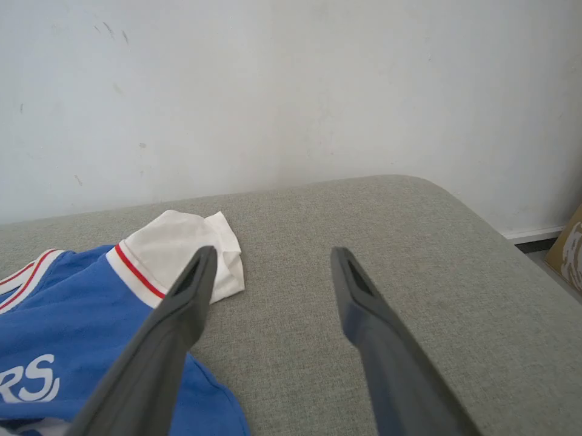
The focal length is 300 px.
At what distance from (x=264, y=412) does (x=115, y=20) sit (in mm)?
465

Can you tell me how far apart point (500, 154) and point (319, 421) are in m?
0.623

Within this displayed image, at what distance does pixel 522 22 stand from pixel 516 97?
0.402ft

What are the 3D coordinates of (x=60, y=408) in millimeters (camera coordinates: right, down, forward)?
(-140, 116, 168)

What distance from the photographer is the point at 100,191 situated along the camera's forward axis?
0.501 meters

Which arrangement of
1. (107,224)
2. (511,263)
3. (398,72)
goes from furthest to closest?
(398,72)
(107,224)
(511,263)

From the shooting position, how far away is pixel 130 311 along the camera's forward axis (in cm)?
23.1

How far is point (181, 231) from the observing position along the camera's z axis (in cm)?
30.0

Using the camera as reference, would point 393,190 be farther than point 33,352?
Yes

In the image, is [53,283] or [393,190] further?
[393,190]

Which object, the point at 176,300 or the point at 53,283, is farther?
the point at 53,283

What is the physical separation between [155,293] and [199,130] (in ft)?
0.998

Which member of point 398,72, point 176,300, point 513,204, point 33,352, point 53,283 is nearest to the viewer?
point 176,300

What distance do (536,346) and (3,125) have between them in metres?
0.683

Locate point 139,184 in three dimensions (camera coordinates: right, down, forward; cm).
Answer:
(-26.4, -5.8, 50.5)

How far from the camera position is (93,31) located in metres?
0.364

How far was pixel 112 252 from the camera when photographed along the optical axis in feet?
0.823

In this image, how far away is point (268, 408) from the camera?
0.188m

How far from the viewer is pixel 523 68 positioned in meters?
0.499

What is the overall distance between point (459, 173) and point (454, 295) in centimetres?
42.4

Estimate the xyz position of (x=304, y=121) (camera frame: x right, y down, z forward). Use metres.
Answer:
(0.020, -0.158, 0.491)

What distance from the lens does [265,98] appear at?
1.496ft

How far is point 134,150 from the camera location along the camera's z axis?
468mm
